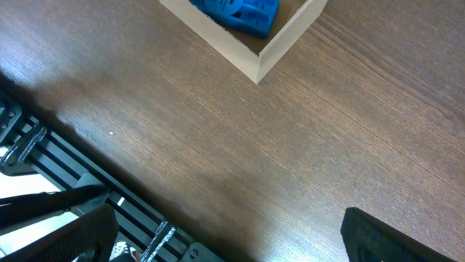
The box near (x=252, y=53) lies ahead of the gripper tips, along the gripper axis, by 18.1 cm.
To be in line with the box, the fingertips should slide 2.1 cm to the right.
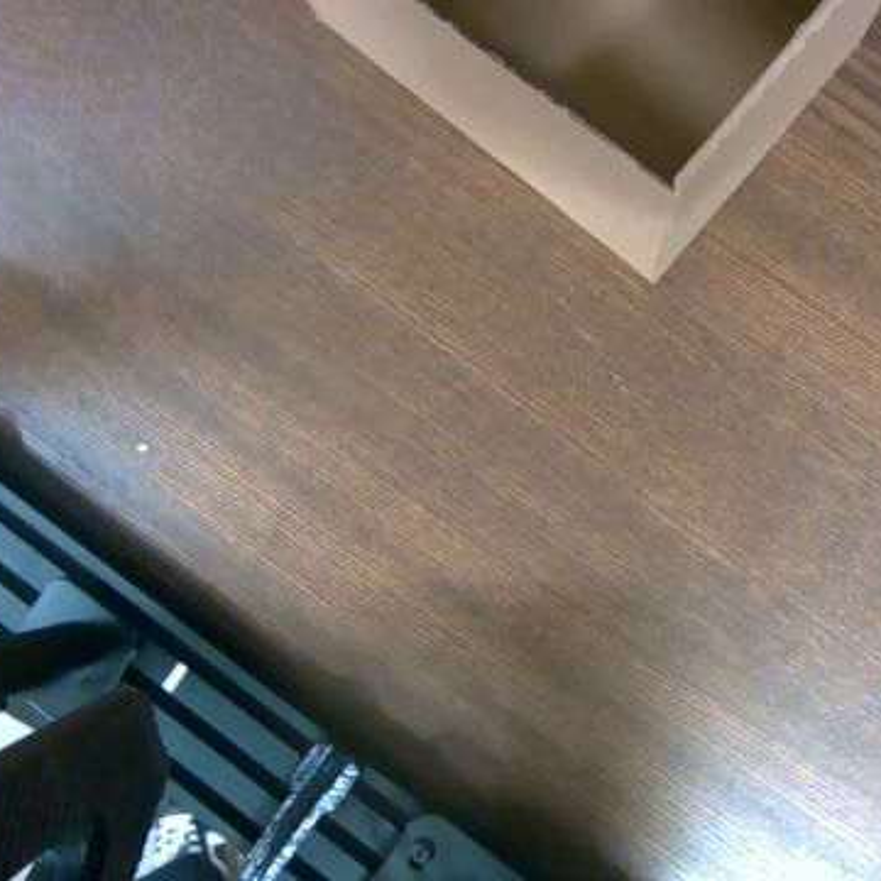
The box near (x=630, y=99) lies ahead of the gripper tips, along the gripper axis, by 29.7 cm.
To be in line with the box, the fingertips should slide 3.5 cm to the right.
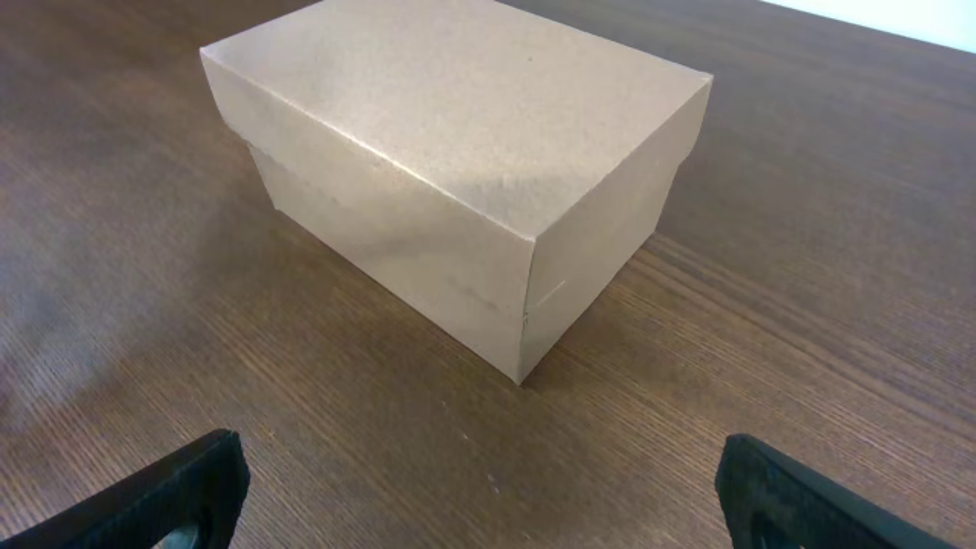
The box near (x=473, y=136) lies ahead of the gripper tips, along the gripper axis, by 12.1 cm.
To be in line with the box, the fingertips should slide 0.5 cm to the left.
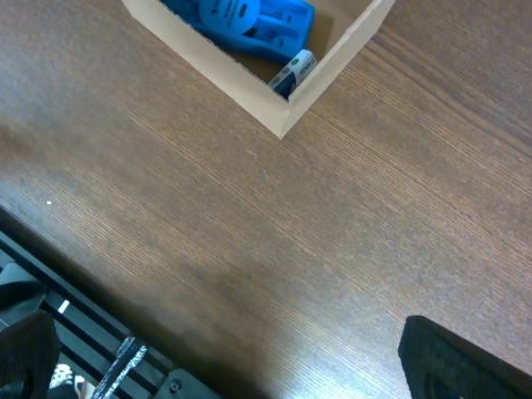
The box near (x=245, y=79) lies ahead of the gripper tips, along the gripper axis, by 20.3 cm.
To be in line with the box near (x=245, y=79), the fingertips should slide 0.9 cm to the right.
